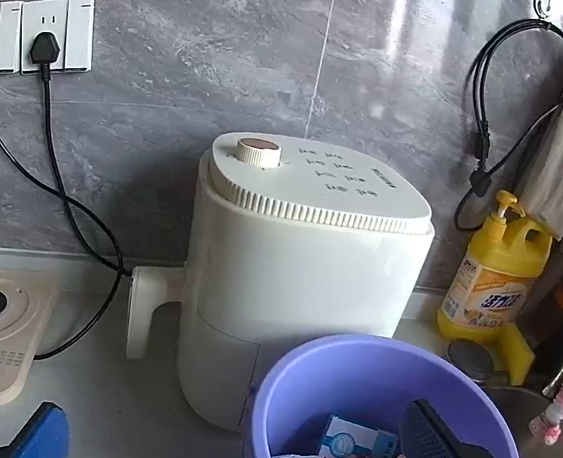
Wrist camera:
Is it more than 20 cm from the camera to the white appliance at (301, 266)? yep
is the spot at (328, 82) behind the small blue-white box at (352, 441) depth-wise yep
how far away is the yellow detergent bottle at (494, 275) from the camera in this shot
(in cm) about 54.2 cm
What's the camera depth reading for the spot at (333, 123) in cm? about 49.7 cm
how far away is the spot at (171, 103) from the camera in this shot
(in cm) about 45.5 cm
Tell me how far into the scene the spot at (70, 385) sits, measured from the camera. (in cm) about 38.7 cm
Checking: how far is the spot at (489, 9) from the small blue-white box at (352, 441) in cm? about 52.8 cm
